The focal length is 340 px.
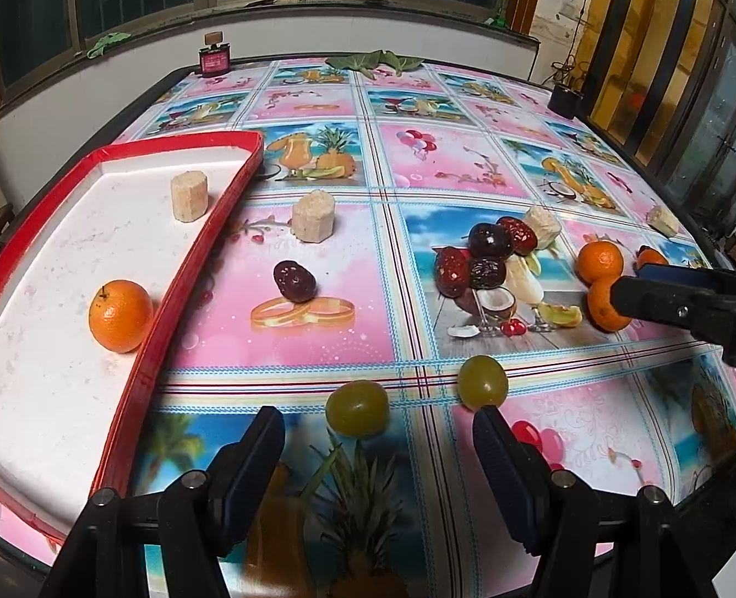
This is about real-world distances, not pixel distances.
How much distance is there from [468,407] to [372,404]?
0.045 meters

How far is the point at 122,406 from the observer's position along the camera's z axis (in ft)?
0.333

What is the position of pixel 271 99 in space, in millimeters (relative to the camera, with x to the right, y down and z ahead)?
(-127, -264, 380)

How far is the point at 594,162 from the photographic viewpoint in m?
0.374

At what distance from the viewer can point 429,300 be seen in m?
0.186

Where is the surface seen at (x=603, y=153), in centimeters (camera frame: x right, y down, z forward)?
(37.6, -24.3, 41.4)

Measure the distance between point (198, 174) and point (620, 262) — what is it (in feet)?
0.984

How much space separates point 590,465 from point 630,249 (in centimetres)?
22.9

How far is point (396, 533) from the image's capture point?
0.359 ft

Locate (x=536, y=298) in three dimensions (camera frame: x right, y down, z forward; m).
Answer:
(0.106, -0.001, 0.195)

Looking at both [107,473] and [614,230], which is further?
[614,230]

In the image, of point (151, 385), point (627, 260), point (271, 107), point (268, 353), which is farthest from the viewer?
point (271, 107)

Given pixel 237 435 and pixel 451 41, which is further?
pixel 451 41

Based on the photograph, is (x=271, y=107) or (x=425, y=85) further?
(x=425, y=85)

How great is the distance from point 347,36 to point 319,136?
1.130m

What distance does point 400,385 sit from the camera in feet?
0.501

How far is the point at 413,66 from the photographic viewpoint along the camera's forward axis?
0.517m

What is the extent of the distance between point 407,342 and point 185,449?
118 millimetres

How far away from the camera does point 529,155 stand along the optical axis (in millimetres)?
337

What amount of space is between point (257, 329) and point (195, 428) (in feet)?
0.192

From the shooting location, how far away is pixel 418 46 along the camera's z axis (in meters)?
1.089

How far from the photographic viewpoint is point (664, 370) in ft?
0.549

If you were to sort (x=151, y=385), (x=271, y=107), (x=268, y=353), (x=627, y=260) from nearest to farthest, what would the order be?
1. (x=151, y=385)
2. (x=268, y=353)
3. (x=627, y=260)
4. (x=271, y=107)
